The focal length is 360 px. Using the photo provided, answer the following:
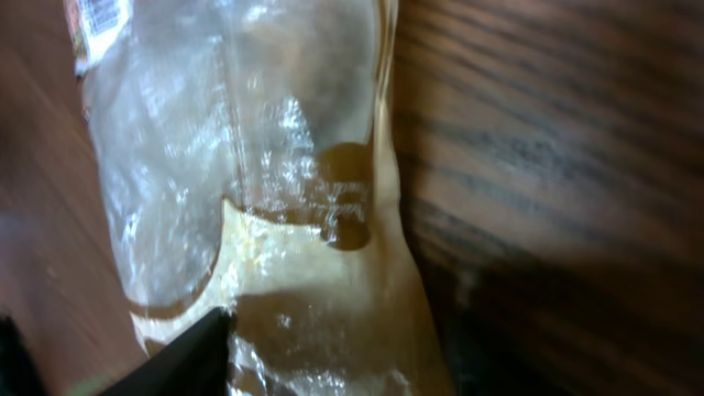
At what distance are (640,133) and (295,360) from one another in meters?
0.092

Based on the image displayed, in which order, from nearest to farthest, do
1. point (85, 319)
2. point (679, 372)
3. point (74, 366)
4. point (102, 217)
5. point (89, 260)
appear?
point (679, 372)
point (102, 217)
point (89, 260)
point (85, 319)
point (74, 366)

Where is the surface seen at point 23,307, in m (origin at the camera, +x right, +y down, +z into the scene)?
(-0.372, 0.127, 0.405)

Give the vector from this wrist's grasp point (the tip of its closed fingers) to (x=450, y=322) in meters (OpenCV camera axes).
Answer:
(0.030, 0.002, 0.009)

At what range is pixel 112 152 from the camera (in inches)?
4.40

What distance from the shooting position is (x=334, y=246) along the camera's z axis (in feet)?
0.276

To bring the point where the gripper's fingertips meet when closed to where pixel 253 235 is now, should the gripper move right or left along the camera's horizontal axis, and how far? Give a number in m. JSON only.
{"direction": "left", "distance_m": 0.023}

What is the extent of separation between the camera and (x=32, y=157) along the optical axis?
30.4 cm

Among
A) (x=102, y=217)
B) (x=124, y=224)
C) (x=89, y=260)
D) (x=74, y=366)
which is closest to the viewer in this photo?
(x=124, y=224)

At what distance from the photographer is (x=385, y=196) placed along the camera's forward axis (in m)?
0.091

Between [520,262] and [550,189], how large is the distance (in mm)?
20

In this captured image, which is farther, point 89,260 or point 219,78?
point 89,260

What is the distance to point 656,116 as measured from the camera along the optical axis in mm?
71

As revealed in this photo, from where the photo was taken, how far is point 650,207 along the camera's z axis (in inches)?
2.92

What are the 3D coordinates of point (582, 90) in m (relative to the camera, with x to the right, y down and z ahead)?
(0.051, -0.023, 0.078)

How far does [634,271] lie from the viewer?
0.077 meters

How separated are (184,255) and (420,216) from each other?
69 mm

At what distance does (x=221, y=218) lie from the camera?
9.3 centimetres

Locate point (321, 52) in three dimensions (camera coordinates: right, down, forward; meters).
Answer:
(-0.006, -0.033, 0.082)

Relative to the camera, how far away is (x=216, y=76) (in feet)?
0.298

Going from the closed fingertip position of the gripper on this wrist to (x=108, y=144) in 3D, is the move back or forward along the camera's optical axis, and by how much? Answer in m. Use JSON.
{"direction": "forward", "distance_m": 0.017}

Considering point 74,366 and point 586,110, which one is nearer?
point 586,110

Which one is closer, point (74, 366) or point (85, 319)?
point (85, 319)

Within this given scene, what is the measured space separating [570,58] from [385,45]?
0.042 metres

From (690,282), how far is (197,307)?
116mm

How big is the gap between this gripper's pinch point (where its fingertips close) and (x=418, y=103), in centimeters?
6.4

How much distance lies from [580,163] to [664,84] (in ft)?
0.068
